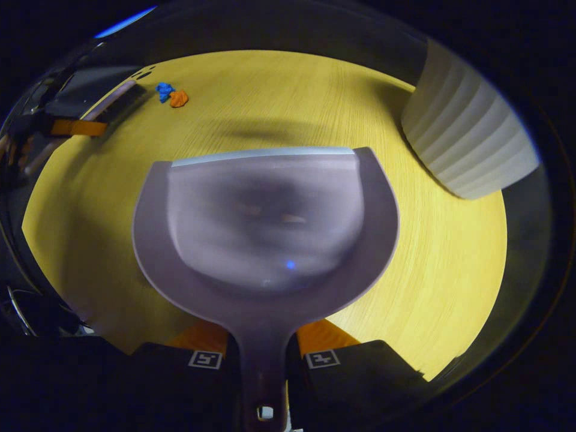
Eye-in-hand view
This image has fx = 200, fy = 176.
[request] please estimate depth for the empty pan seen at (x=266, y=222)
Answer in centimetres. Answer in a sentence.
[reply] The z-distance from the camera to the empty pan seen at (x=266, y=222) is 14.7 centimetres.
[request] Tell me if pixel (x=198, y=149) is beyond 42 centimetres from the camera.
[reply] no
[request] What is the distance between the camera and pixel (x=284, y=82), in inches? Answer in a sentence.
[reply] In this image, the depth of pixel (x=284, y=82) is roughly 9.5 inches.
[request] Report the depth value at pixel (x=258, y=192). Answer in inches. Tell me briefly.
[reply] Measured from the camera, pixel (x=258, y=192) is 6.0 inches away.
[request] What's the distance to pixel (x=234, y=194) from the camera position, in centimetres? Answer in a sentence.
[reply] From where the picture was taken, pixel (x=234, y=194) is about 15.0 centimetres away.
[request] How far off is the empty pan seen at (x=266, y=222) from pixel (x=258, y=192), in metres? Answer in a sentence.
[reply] The 3D distance between pixel (x=258, y=192) and the empty pan seen at (x=266, y=222) comes to 0.028 metres.
